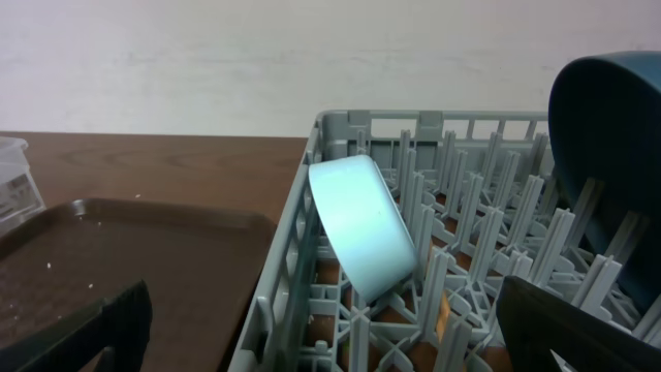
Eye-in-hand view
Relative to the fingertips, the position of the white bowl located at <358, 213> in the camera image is higher.
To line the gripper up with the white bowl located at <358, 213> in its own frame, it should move 2 centimeters right and 4 centimeters down.
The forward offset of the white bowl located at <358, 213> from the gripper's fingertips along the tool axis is 12 centimeters.
